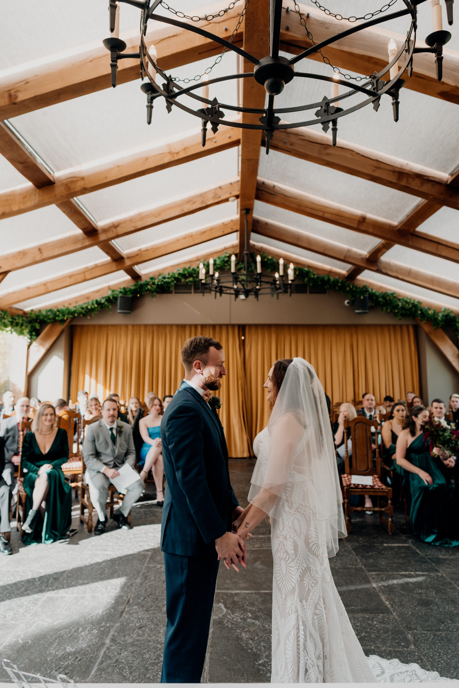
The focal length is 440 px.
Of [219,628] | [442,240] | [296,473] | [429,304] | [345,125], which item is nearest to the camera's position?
[296,473]

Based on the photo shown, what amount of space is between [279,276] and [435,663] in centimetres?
542

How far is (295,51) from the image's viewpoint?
352 cm

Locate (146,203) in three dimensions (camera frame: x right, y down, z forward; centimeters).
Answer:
(-120, -203, 638)

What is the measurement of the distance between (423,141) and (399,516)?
4099mm

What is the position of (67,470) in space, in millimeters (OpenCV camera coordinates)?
(-1953, 1518, 5312)

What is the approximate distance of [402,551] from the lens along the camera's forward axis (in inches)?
157

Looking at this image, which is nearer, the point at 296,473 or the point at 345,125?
the point at 296,473

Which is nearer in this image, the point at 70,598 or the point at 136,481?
the point at 70,598

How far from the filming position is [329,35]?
3.25m

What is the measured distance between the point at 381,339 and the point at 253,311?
3073mm

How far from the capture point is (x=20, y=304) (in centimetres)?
880

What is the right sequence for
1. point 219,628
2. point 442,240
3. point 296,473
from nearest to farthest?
point 296,473 → point 219,628 → point 442,240

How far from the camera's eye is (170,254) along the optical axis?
29.9ft

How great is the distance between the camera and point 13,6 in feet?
9.61

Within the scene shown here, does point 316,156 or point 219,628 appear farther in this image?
point 316,156

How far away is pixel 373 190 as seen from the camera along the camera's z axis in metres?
5.66

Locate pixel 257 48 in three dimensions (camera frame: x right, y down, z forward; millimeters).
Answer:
(204, -2159, 3223)

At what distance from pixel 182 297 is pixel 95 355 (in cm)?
247

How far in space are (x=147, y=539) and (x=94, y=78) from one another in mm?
4006

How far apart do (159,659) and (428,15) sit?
4364 millimetres

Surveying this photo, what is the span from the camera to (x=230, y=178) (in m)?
6.58

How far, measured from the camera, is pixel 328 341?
33.3ft
